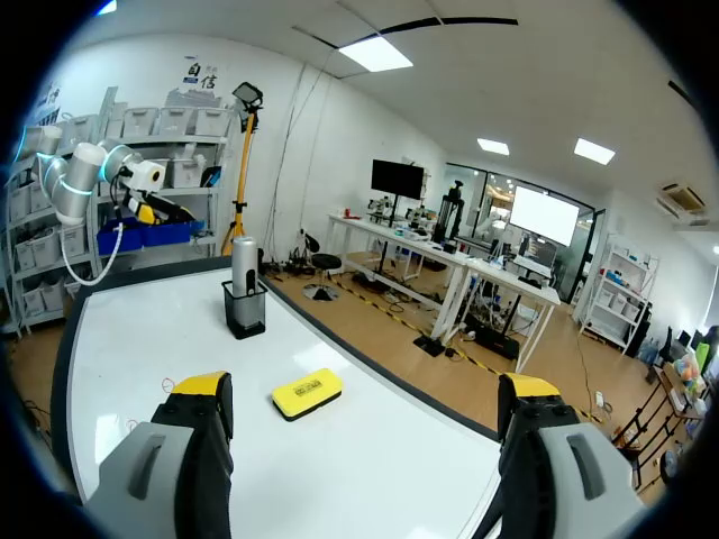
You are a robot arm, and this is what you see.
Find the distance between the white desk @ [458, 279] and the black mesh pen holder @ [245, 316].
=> about 163.5 centimetres
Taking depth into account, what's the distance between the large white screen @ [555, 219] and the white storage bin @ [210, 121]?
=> about 285.1 centimetres
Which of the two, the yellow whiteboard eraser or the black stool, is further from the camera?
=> the black stool
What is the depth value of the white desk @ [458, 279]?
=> about 173.7 centimetres
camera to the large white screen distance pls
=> about 145.7 centimetres
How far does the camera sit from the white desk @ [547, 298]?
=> about 127.9 centimetres
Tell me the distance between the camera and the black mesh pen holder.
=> about 40.9 centimetres
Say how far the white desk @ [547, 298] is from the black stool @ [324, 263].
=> about 184.4 centimetres
